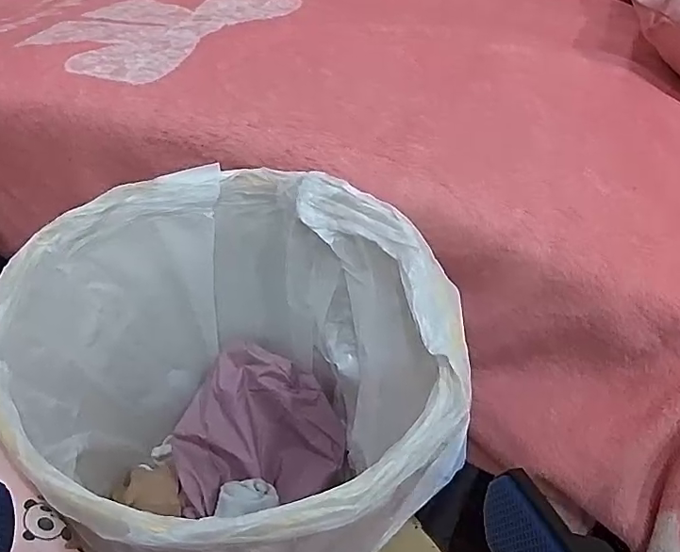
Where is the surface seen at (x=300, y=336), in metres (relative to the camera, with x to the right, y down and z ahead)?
(-0.028, 0.043, 0.417)

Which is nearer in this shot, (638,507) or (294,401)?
(638,507)

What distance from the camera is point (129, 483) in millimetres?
404

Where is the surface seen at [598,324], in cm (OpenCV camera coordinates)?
(15.1, 2.5, 31.6)

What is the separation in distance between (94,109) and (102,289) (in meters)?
0.15

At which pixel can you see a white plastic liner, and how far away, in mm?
(95,310), 359 mm

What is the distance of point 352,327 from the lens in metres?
0.38

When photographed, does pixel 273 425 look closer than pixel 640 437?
No

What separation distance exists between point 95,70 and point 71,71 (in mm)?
24

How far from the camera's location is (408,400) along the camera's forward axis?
32.4 cm

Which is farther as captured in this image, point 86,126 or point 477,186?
point 86,126

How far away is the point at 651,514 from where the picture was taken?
1.051ft

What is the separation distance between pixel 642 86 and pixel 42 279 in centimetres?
54.0

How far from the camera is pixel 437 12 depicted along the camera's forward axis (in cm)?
59.4

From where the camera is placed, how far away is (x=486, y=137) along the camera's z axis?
39.1 cm

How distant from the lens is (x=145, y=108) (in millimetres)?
399

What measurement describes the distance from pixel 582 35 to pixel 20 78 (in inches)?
22.87

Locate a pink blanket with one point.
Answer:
[340, 104]

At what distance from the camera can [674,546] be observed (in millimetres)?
296
